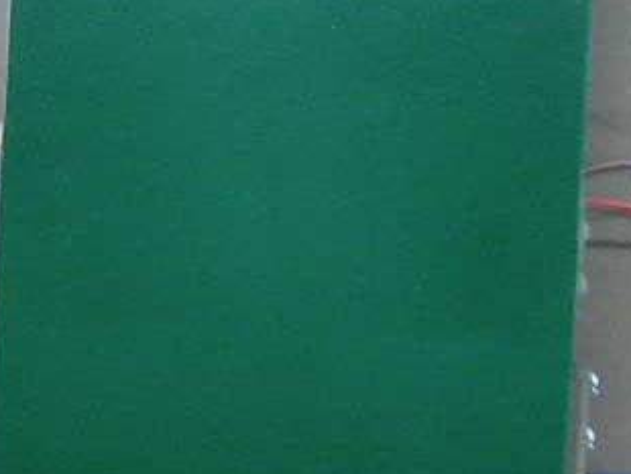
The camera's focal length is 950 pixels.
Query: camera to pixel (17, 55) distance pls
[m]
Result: 0.242
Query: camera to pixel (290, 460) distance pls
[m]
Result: 0.242
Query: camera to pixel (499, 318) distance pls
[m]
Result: 0.241
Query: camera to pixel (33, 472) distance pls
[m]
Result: 0.243
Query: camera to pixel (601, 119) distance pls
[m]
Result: 0.312
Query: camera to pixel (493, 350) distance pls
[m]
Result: 0.241
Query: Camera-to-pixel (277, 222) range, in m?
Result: 0.241
